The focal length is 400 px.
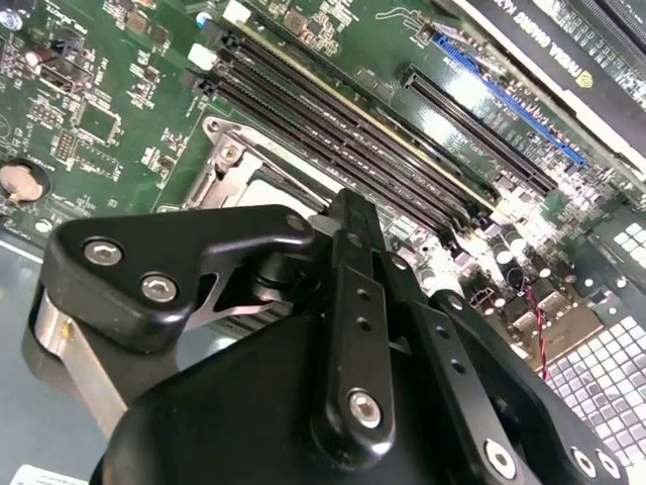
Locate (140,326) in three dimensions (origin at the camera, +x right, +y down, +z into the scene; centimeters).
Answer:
(-3.0, 1.4, 6.7)

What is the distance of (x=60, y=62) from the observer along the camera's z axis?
0.166m

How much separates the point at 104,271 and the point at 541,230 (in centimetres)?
21.0

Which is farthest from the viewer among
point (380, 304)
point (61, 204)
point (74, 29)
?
point (61, 204)

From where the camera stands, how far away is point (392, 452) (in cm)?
6.5

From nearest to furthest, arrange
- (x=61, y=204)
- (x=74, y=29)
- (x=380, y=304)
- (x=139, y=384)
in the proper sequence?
(x=139, y=384)
(x=380, y=304)
(x=74, y=29)
(x=61, y=204)

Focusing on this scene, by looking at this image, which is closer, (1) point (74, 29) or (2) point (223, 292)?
(2) point (223, 292)

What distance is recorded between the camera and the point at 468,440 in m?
0.064

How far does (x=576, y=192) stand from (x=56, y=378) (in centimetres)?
22.2

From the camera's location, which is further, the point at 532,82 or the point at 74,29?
the point at 74,29

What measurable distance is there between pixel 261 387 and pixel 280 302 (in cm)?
4.5

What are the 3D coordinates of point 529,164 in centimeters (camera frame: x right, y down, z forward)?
(9.4, -3.4, 18.0)

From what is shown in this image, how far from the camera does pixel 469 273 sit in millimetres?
228

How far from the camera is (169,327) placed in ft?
0.226

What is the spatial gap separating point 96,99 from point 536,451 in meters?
0.204

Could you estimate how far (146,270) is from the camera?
7.4cm

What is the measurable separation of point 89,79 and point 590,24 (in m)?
0.208

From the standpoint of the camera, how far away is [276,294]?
0.109m

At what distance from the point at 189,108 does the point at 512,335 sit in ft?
0.683

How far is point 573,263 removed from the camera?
0.222 m

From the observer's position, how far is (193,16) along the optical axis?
0.522 ft

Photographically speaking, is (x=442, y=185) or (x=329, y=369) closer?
(x=329, y=369)

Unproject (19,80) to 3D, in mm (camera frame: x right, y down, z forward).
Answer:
(-133, -70, 174)
